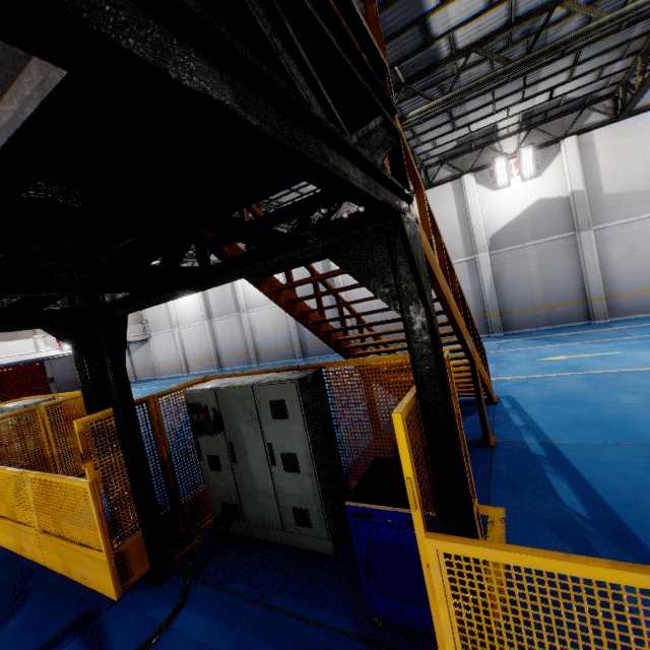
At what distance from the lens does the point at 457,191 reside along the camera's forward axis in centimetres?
1619

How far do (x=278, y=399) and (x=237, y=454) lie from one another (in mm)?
1189

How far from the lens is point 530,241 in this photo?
15031 mm

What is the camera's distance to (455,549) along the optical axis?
184cm

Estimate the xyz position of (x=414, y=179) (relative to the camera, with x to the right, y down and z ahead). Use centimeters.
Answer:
(105, -170, 379)

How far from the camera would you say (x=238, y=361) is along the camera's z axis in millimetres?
24922

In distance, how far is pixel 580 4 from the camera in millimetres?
8195

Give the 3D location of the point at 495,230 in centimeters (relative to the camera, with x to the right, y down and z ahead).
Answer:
(819, -457, 1565)

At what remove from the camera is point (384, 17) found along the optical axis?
739 centimetres

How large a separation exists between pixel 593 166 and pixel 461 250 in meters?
5.94

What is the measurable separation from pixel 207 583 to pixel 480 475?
13.2 feet

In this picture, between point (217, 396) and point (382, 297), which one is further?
point (217, 396)

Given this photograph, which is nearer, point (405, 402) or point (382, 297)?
point (405, 402)

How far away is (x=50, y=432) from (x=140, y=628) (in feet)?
16.8

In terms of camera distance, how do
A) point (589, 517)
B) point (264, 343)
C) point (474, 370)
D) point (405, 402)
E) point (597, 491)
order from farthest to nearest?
point (264, 343), point (474, 370), point (597, 491), point (589, 517), point (405, 402)

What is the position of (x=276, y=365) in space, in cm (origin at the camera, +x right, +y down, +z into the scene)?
(-330, 274, 2222)

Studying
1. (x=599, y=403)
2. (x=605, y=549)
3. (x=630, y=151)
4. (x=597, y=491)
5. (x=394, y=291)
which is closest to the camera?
(x=394, y=291)

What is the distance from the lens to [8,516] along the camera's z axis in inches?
219

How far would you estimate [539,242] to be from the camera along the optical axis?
1487cm

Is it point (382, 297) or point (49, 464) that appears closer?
point (382, 297)

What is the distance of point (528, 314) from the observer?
15461mm

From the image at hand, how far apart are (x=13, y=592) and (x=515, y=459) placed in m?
7.55

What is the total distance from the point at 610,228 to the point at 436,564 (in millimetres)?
17213
